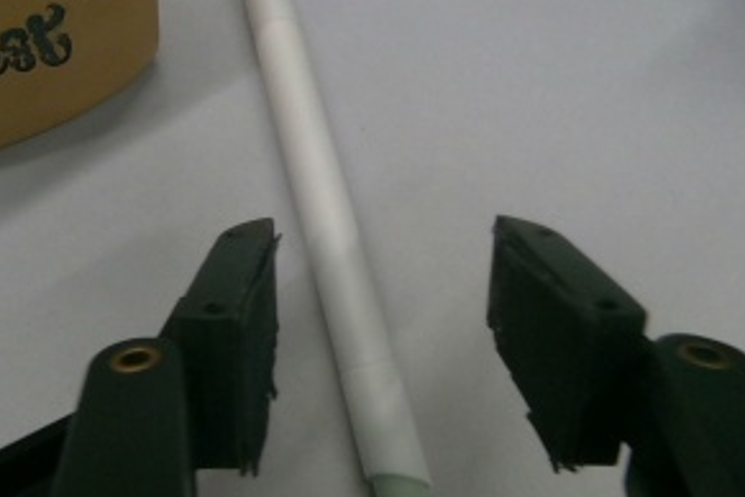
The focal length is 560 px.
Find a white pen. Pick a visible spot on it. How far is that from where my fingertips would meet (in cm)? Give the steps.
Where the fingertips would meet: at (378, 262), depth ≈ 11.2 cm
White pen: at (328, 224), depth ≈ 13.1 cm
Ahead = object depth - fingertip depth = 13.1 - 11.2 = 1.9 cm
Right of the fingertips ≈ -1.0 cm
Down from the fingertips ≈ -0.8 cm
Straight-line distance = √(ahead² + right² + down²) = √(1.9² + (-1.0)² + (-0.8)²) = 2.3 cm
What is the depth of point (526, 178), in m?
0.147
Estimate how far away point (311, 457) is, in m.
0.116
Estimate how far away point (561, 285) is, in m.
0.076
